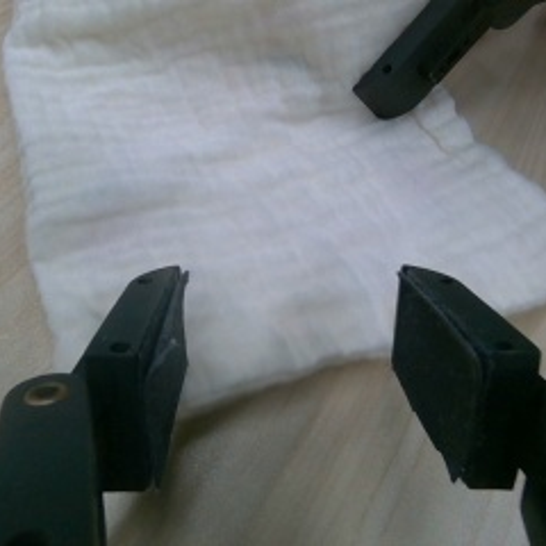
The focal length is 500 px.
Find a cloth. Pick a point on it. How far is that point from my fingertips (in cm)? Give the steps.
Where the fingertips would meet: at (285, 306), depth ~ 11.4 cm
Cloth: at (262, 180), depth ~ 15.0 cm
Ahead = object depth - fingertip depth = 15.0 - 11.4 = 3.6 cm
Right of the fingertips ~ -0.4 cm
Down from the fingertips ~ -3.6 cm
Straight-line distance = sqrt(ahead**2 + right**2 + down**2) = sqrt(3.6**2 + (-0.4)**2 + (-3.6)**2) = 5.1 cm
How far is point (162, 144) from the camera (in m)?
0.15
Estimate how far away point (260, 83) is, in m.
0.16
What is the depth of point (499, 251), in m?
0.15
